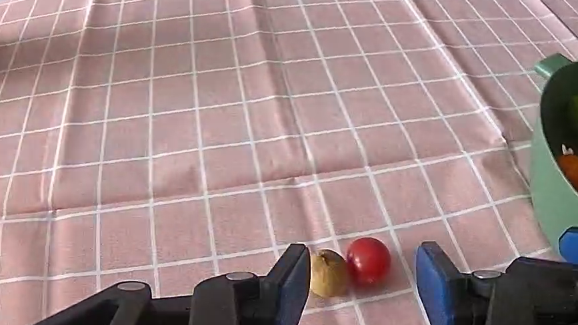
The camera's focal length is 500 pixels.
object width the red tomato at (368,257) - 26 mm
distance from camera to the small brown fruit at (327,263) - 278 mm
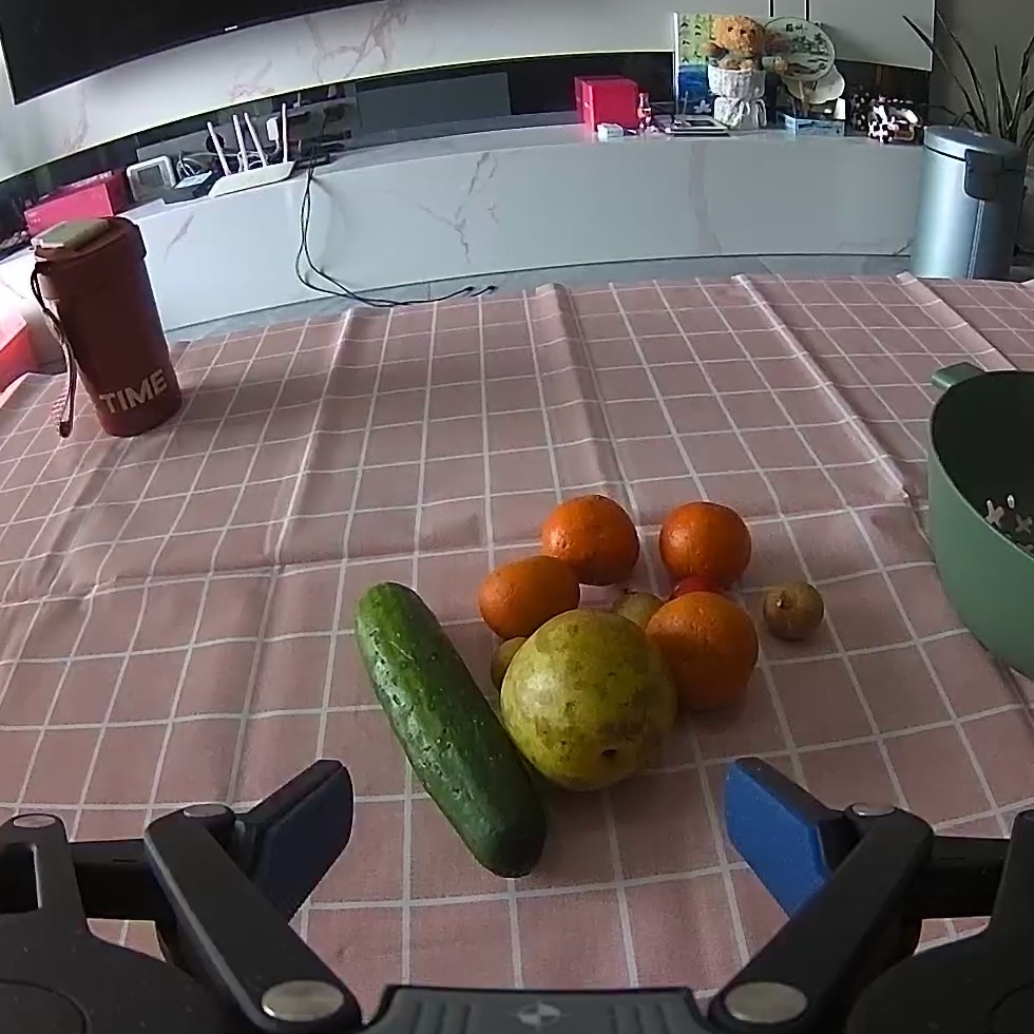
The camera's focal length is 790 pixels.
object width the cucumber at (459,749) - 36 mm
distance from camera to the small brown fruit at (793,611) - 336 mm
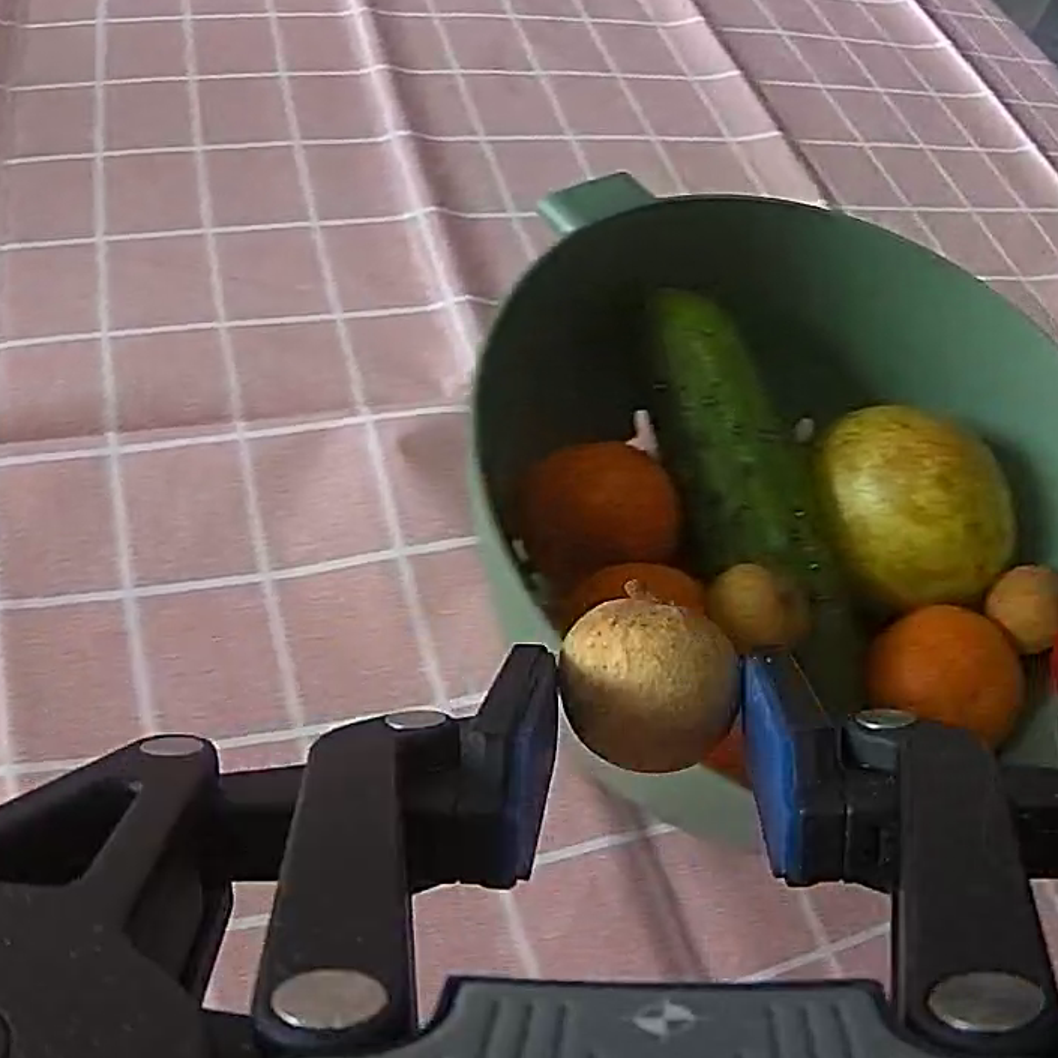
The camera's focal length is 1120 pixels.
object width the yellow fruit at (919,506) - 56 mm
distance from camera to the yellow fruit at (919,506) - 308 mm
